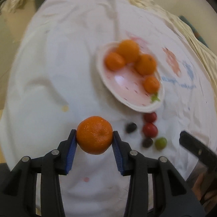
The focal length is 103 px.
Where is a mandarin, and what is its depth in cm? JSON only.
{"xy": [94, 137], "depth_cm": 9.8}
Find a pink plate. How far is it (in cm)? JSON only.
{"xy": [128, 98], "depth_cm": 21.6}
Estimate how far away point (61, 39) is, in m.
0.18
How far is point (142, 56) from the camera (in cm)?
21.8
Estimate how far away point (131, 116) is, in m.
0.21
